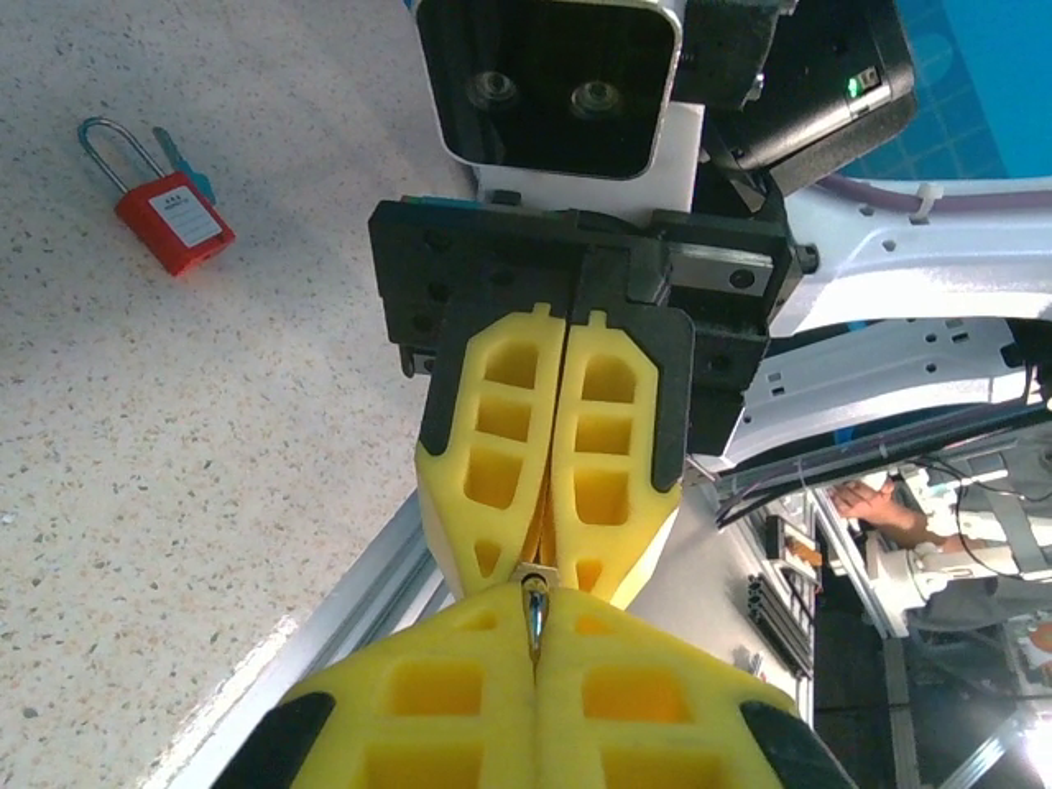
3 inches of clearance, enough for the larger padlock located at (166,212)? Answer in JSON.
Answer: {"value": true}
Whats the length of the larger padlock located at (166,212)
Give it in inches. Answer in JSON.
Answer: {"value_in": 3.6}
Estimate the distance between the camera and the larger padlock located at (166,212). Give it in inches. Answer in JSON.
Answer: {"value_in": 13.3}
